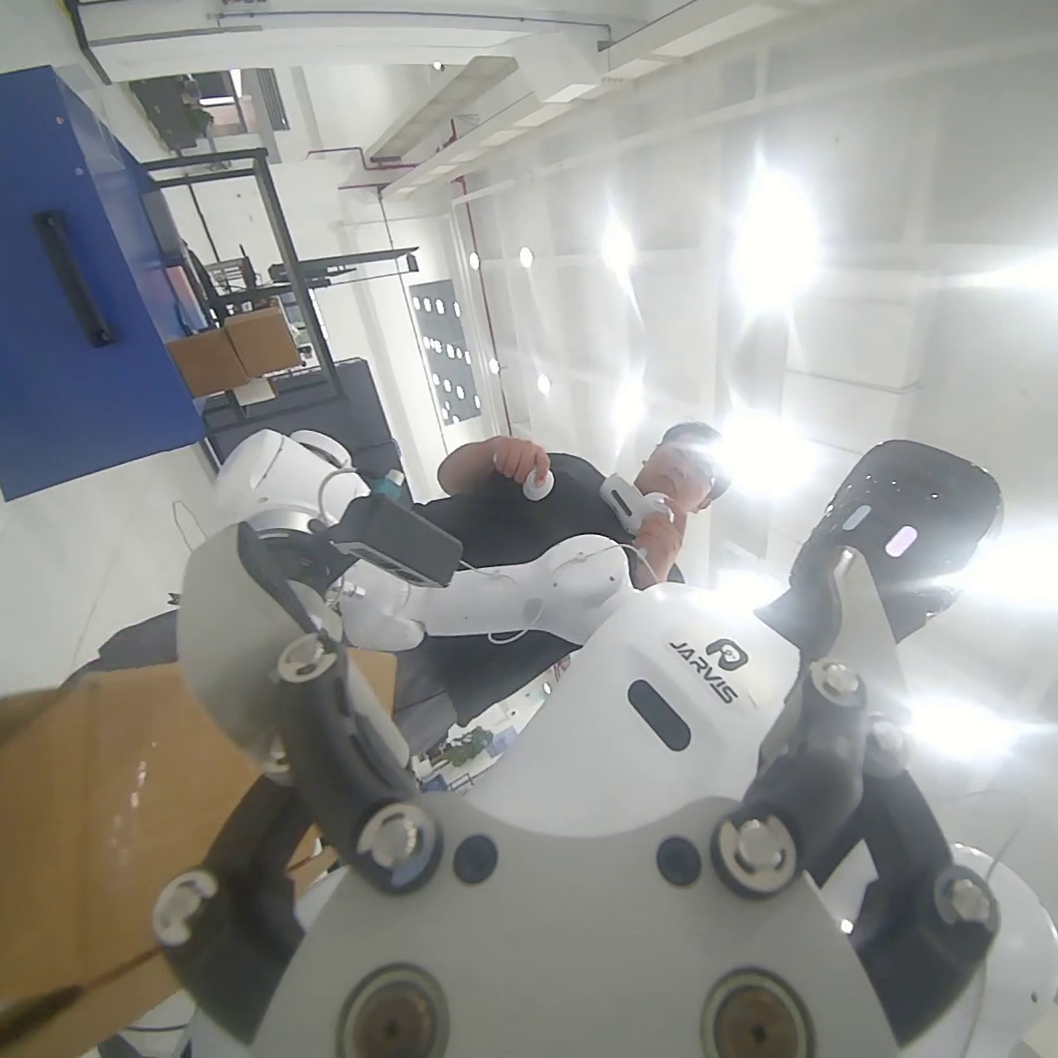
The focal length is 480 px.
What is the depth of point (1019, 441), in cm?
352.2
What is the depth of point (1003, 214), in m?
3.244
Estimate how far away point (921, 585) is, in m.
0.474
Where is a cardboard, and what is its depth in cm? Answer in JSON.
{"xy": [260, 336], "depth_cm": 70.7}
